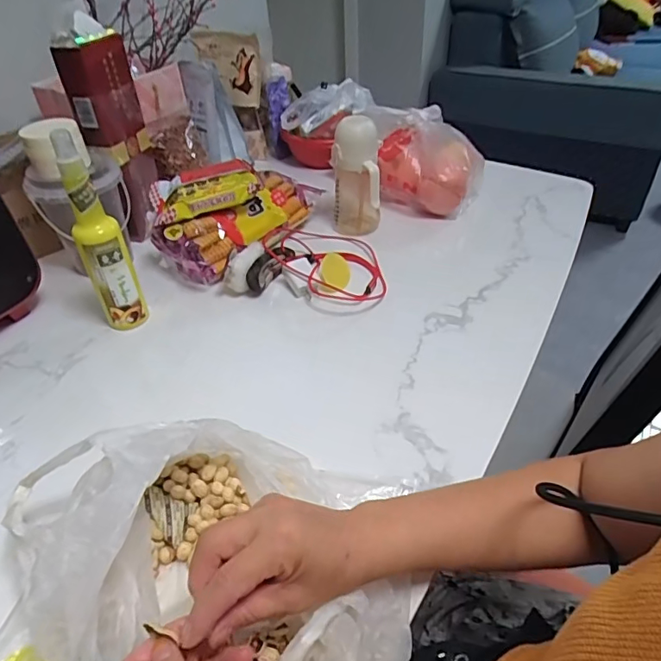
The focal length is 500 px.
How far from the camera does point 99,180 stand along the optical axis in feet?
2.234

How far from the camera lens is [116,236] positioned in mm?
581

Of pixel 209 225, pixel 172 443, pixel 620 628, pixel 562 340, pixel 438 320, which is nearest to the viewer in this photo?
pixel 620 628

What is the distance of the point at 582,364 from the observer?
1570 mm

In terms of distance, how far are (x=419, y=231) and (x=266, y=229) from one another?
26.8cm

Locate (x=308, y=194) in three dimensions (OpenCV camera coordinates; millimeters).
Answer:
(-37, -227, 827)

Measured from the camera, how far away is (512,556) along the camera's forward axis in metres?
0.364

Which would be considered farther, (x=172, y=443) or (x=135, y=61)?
(x=135, y=61)

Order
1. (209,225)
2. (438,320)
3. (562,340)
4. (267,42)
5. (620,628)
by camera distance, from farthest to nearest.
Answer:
(562,340) > (267,42) > (209,225) > (438,320) > (620,628)

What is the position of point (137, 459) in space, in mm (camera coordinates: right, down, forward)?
(-139, 93, 358)

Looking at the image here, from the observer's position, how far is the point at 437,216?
830 mm

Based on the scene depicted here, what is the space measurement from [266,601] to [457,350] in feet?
1.224

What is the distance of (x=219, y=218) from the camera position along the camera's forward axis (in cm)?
71.3

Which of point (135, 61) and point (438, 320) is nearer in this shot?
point (438, 320)

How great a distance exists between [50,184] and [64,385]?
26.3cm

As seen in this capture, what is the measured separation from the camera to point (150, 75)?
81.1 cm

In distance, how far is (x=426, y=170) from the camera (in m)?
0.796

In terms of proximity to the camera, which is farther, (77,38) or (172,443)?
(77,38)

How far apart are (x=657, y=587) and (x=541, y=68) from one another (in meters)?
2.328

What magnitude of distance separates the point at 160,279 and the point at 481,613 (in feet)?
1.900

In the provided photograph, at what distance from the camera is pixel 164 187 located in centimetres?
76.1

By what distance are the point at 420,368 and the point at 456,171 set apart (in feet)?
1.234

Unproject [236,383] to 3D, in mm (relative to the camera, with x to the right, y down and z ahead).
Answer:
(-122, 69, 643)
